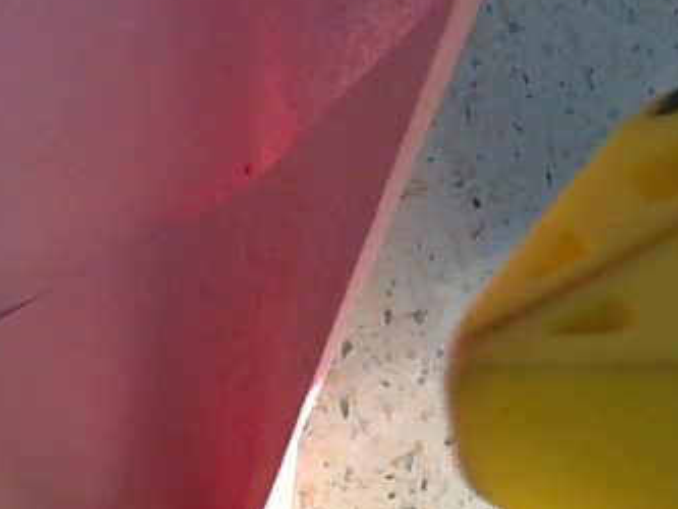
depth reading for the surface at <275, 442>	10.0cm
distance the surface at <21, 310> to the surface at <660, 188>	6.6cm
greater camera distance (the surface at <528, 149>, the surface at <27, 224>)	the surface at <528, 149>
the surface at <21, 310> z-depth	8.2cm
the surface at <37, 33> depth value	9.0cm
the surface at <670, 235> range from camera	7.0cm
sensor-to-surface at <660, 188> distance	8.3cm
